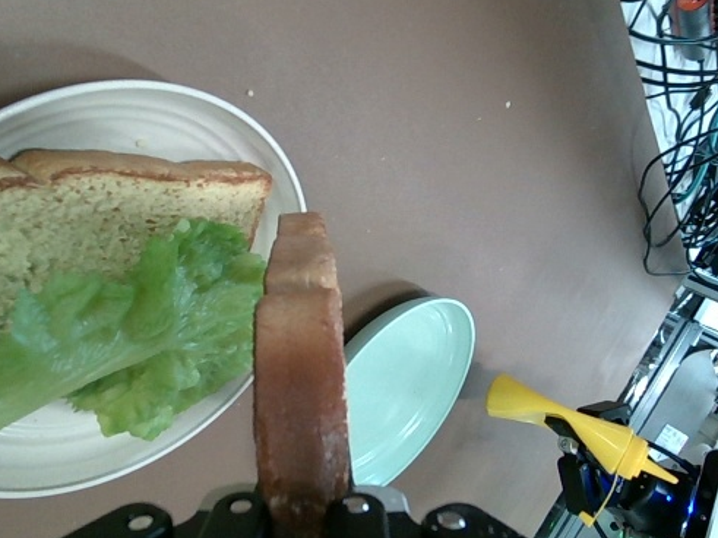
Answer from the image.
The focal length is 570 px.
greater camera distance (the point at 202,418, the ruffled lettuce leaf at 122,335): point at 202,418
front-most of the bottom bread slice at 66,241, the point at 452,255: bottom bread slice at 66,241
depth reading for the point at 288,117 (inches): 11.6
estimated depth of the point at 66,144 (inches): 8.5
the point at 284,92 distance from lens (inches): 11.3
